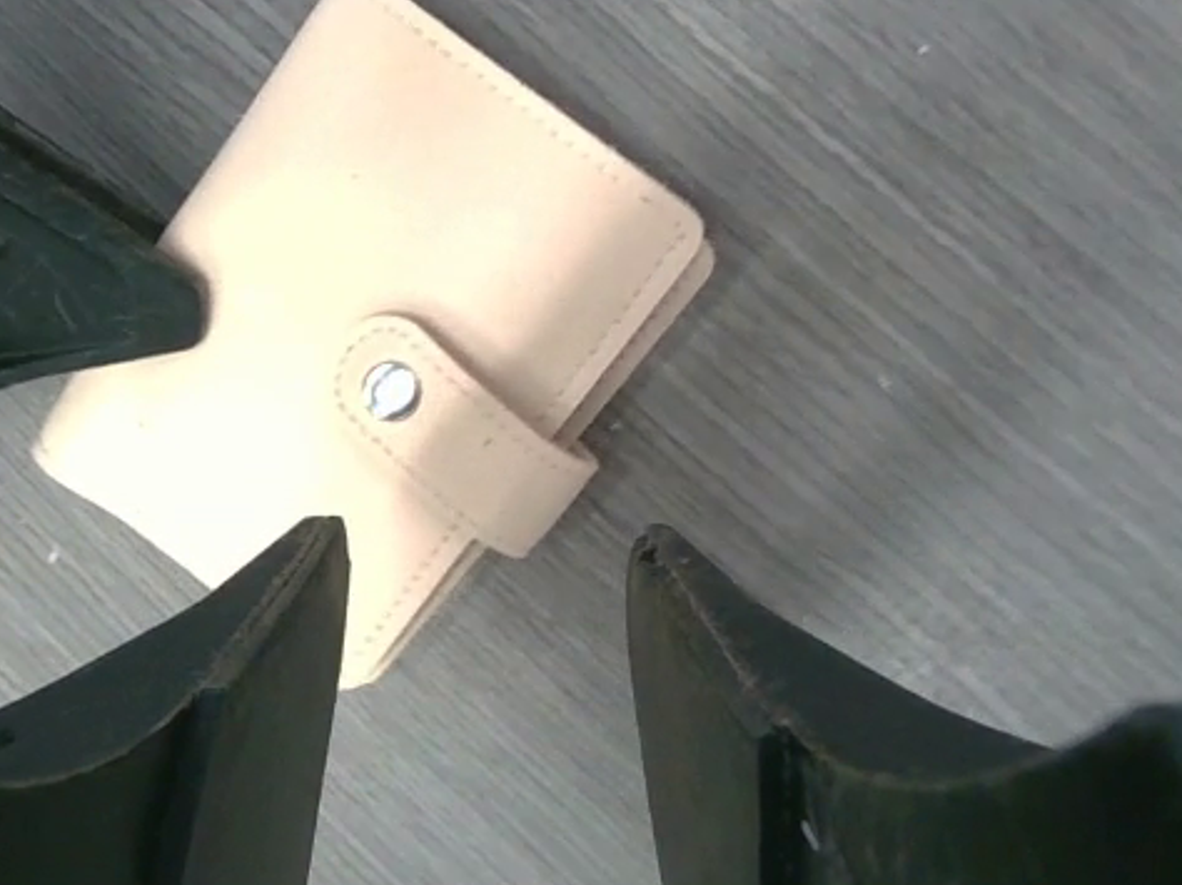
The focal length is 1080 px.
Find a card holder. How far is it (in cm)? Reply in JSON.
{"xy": [450, 265], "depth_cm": 17.3}
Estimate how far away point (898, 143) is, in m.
0.177
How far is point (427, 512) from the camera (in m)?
0.180
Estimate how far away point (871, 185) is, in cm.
17.8
